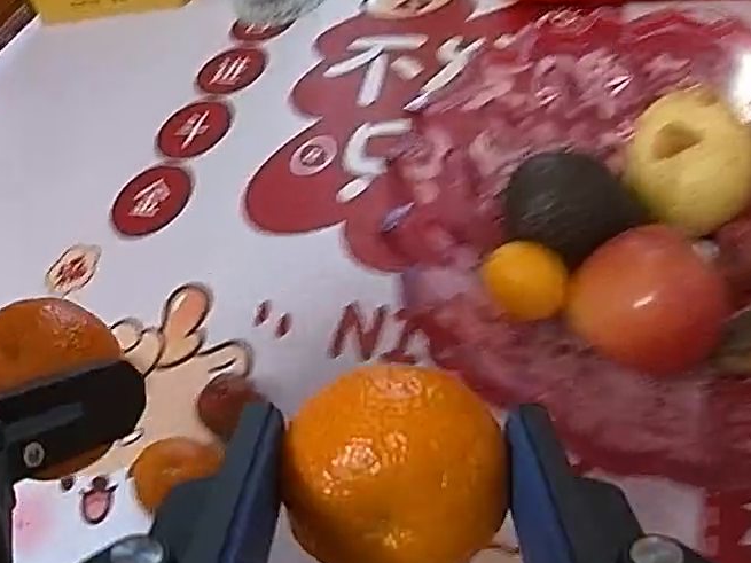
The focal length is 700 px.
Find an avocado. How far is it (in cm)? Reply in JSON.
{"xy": [565, 201], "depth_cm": 29.6}
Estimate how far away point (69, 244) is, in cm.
41.2
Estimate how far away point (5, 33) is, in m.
1.419
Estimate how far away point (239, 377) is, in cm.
33.1
